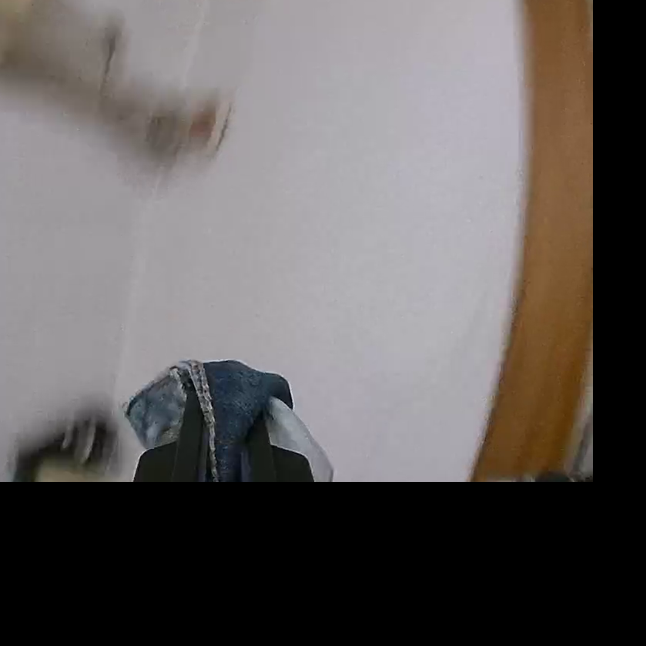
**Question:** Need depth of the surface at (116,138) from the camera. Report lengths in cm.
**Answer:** 92.0 cm

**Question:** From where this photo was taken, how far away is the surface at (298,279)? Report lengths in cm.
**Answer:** 68.4 cm

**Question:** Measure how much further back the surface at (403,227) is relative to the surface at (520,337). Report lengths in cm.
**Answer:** 13.2 cm

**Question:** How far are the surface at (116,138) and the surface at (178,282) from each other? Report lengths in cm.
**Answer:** 34.1 cm

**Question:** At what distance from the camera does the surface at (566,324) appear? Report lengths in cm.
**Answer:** 46.2 cm

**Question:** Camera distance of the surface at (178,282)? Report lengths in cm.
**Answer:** 84.3 cm

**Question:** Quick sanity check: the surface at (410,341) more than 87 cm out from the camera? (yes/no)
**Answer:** no

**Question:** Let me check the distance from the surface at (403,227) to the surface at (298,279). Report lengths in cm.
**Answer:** 17.2 cm

